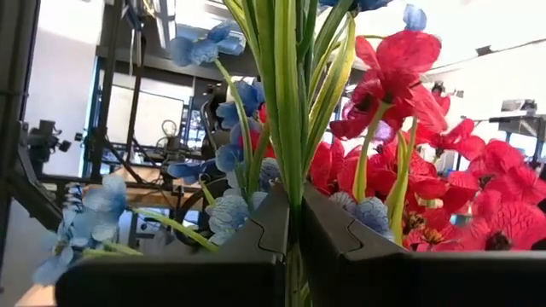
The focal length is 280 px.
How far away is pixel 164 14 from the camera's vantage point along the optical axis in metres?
2.66

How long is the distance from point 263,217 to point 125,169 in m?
1.82

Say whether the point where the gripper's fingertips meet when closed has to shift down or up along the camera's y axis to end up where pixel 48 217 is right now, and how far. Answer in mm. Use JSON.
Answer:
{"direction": "down", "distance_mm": 67}

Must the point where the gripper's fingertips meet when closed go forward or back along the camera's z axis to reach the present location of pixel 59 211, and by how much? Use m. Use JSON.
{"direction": "forward", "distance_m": 0.257}

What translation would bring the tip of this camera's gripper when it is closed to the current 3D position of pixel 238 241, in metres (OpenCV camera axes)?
(-0.018, 0.002, -0.046)

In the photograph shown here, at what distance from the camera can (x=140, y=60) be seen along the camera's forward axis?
2166 mm

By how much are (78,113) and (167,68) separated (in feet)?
4.64

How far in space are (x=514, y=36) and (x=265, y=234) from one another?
10.387 feet

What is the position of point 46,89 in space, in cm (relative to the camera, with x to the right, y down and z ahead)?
(-262.0, -71.7, 320.7)

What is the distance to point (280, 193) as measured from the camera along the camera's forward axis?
0.10m

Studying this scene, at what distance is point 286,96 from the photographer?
0.295 feet

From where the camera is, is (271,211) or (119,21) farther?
(119,21)

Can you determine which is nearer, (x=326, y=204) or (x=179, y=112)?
(x=326, y=204)

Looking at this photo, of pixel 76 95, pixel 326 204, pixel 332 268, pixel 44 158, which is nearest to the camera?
pixel 332 268

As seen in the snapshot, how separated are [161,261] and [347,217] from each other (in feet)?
0.18

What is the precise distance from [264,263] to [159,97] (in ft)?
14.65

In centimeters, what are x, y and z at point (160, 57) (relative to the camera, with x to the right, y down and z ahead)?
(-169.4, -144.9, 426.6)

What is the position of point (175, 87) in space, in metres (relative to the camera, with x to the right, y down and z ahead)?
(-1.463, -0.983, 4.258)

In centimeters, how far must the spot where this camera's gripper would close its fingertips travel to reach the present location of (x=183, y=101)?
437.1

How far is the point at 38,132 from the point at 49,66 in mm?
2543

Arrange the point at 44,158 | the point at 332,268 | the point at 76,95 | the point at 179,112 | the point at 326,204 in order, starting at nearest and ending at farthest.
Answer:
the point at 332,268 → the point at 326,204 → the point at 44,158 → the point at 76,95 → the point at 179,112

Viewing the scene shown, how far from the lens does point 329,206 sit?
0.08m

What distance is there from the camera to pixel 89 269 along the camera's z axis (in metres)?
0.04

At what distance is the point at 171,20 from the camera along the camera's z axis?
2.82 m

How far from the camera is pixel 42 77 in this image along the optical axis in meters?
3.17

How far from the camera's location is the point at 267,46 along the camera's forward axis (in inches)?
3.56

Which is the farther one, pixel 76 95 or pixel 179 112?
pixel 179 112
